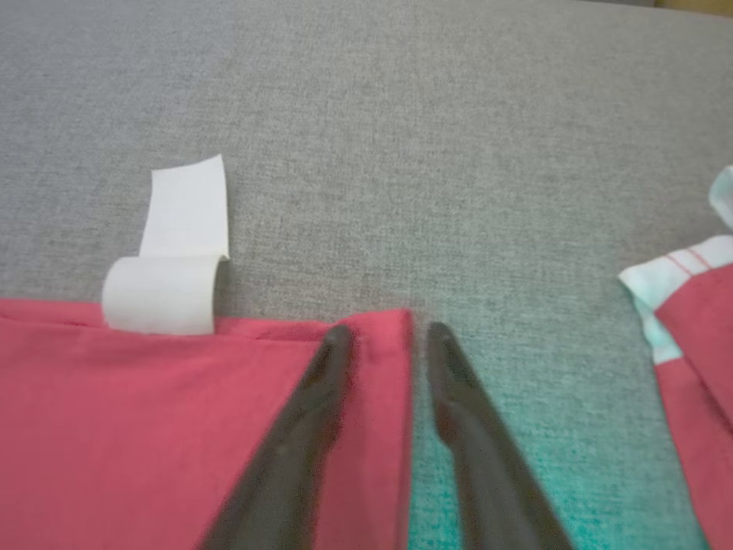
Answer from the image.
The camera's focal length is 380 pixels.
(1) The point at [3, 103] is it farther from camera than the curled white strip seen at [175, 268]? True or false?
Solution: true
